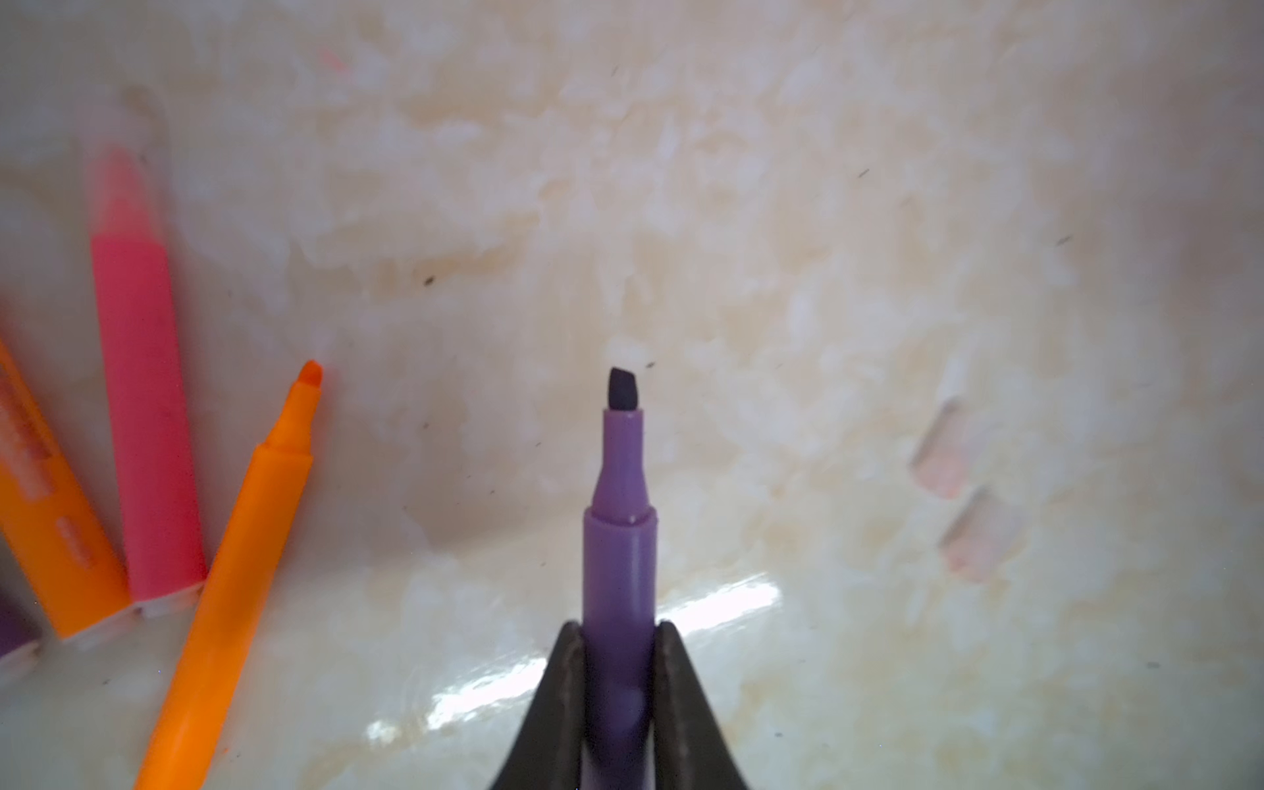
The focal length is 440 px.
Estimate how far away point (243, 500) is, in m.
0.126
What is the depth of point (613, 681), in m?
0.076
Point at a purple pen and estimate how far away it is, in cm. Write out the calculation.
Position in the image: (621, 519)
Edge pixels: (583, 578), (655, 580)
Size in pixels = sqrt((655 - 583)^2 + (580 - 578)^2) = 72 px
True size: about 1.3 cm
Depth = focal length * true size / size in pixels = 440 * 1.3 / 72 = 7.9 cm
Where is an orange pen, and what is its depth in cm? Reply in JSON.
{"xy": [234, 594], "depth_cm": 12.5}
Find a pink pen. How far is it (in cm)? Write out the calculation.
Position in the image: (129, 251)
Edge pixels: (111, 102), (171, 611)
Size in pixels = sqrt((171 - 111)^2 + (611 - 102)^2) = 513 px
True size: about 14.0 cm
Depth = focal length * true size / size in pixels = 440 * 14.0 / 513 = 12.0 cm
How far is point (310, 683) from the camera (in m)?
0.139
